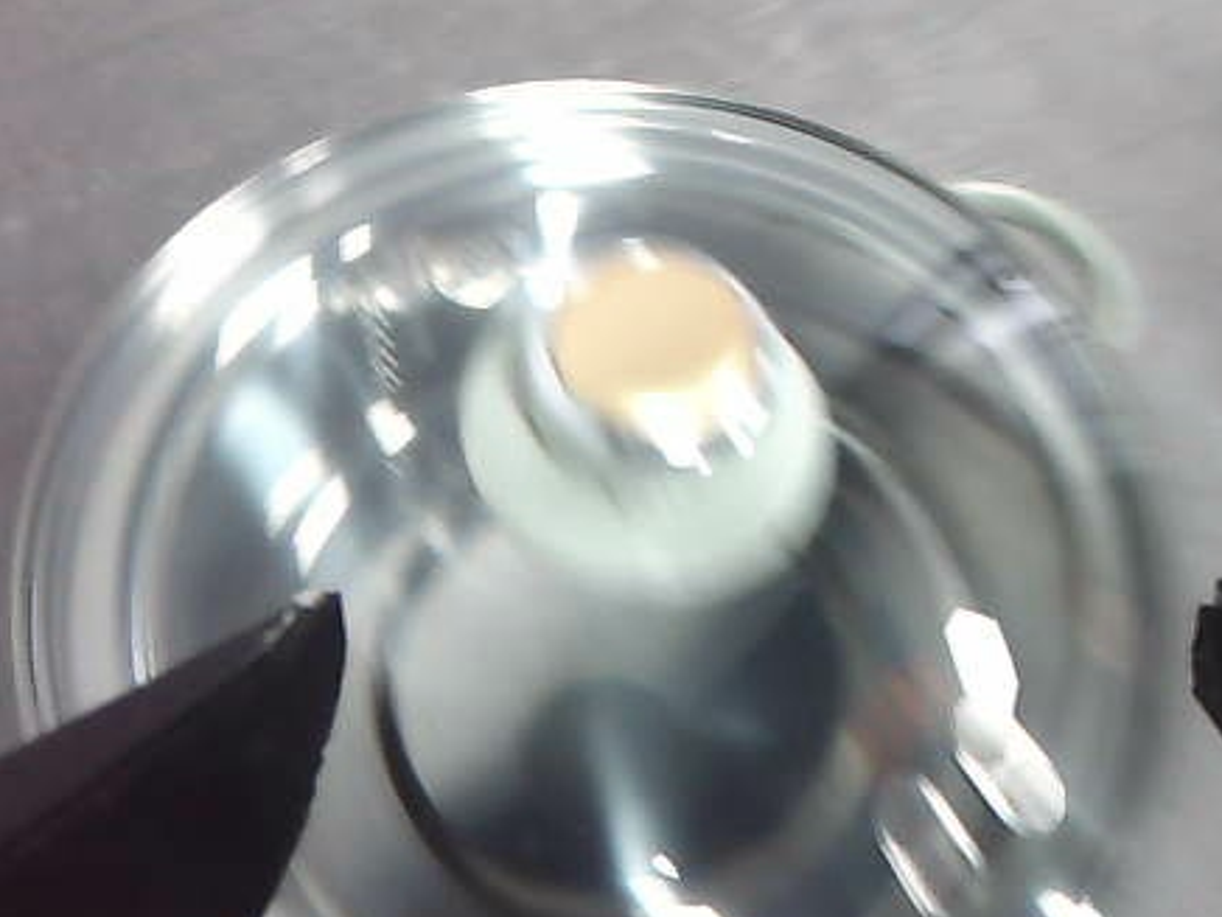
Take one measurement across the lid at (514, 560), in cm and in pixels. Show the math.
Real span ≈ 24.4 cm
Edges: (15, 560), (1167, 560)
Span in the image = 1167 - 15 = 1152 px
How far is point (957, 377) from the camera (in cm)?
34.1
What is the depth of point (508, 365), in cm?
24.9
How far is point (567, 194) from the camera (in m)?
0.338
